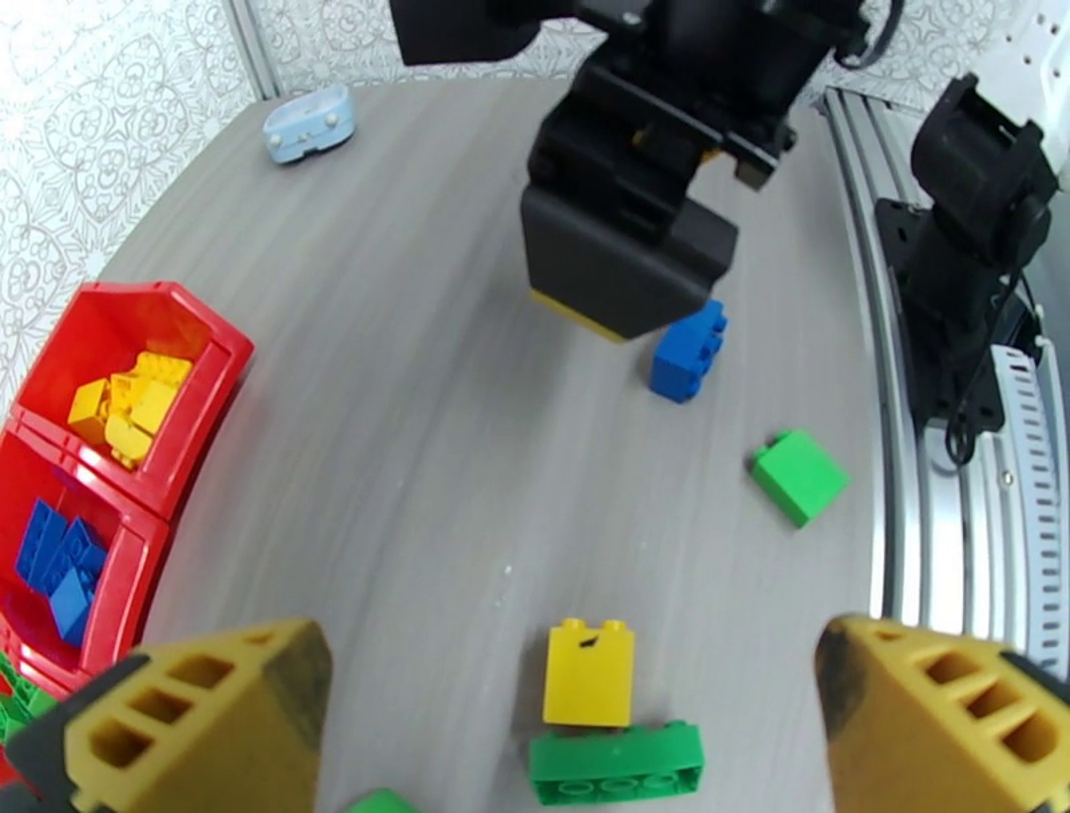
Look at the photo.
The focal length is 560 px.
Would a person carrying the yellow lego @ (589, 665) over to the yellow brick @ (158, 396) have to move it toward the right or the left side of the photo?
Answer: Left.
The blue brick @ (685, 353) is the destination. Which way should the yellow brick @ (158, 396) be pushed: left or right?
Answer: Right.
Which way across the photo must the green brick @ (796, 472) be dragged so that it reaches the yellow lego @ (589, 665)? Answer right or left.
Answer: Left.
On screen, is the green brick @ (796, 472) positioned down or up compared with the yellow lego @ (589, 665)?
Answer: Up.
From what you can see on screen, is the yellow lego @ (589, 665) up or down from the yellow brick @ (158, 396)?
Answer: Down.
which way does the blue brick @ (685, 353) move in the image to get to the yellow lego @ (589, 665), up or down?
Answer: Down.
